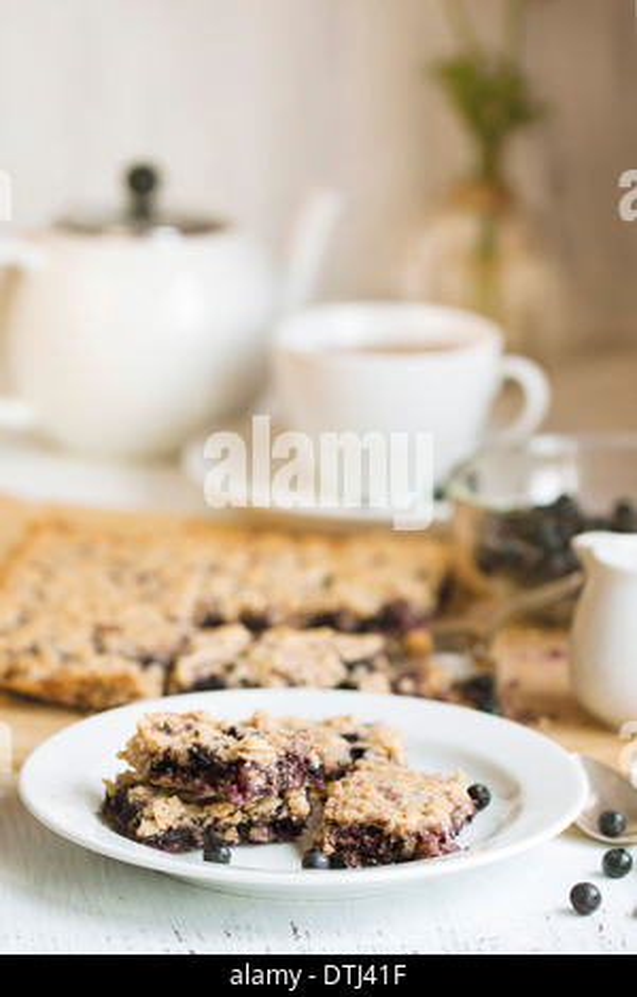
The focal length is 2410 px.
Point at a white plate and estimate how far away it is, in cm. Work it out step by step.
Pixel: (274, 868)
Edges: (20, 792), (584, 788)
Apparent size = √((584 - 20)² + (792 - 788)²) = 564 px
True size ≈ 18.8 cm
Distance = focal length · true size / apparent size = 2410 · 18.8 / 564 = 80.3 cm
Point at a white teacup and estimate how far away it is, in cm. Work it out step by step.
Pixel: (404, 376)
Edges: (272, 355), (548, 399)
Apparent size = √((548 - 272)² + (399 - 355)²) = 279 px
True size ≈ 13.2 cm
Distance = focal length · true size / apparent size = 2410 · 13.2 / 279 = 114.0 cm
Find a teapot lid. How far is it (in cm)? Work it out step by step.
Pixel: (139, 213)
Edges: (58, 221), (226, 223)
Apparent size = √((226 - 58)² + (223 - 221)²) = 168 px
True size ≈ 8.3 cm
Distance = focal length · true size / apparent size = 2410 · 8.3 / 168 = 119.1 cm
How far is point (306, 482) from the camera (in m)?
1.135
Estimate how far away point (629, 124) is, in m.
1.439
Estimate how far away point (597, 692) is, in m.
0.894
